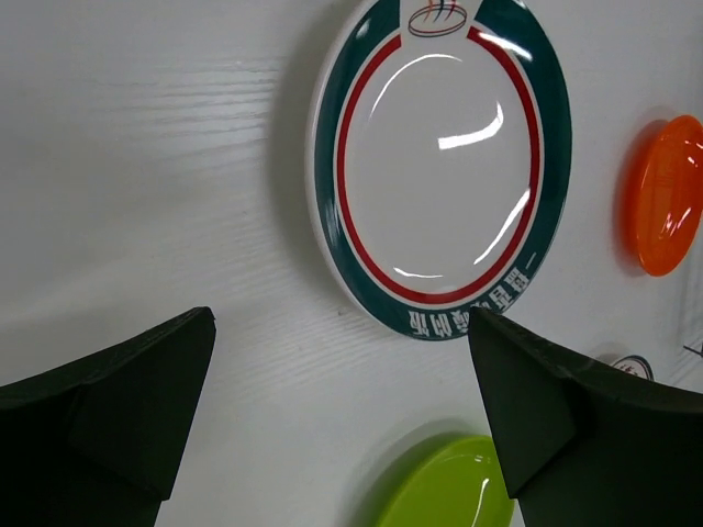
In 3D, how far are the fingertips from the lime green plate located at [457, 488] in cm?
23.4 centimeters

